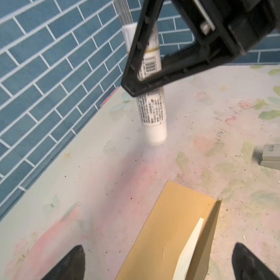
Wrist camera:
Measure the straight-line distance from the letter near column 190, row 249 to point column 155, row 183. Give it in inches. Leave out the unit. 5.4
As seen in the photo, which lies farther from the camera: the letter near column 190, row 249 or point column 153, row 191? point column 153, row 191
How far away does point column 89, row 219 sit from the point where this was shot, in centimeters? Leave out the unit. 37.3
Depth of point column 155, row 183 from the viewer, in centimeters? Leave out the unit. 36.9
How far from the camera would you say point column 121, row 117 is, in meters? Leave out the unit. 0.570
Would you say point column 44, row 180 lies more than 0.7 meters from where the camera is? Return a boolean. False
